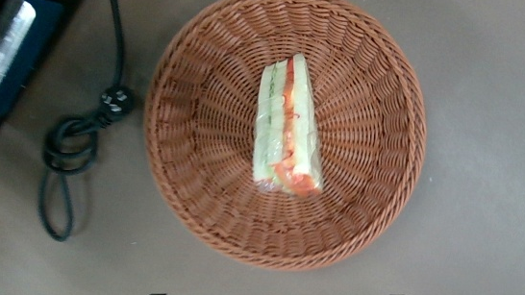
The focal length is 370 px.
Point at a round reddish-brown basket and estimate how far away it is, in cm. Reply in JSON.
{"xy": [197, 205], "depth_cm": 42.6}
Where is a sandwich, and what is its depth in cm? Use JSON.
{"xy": [285, 128], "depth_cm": 33.4}
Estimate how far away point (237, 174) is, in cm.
44.0
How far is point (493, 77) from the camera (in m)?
0.407
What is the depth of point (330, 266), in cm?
47.0
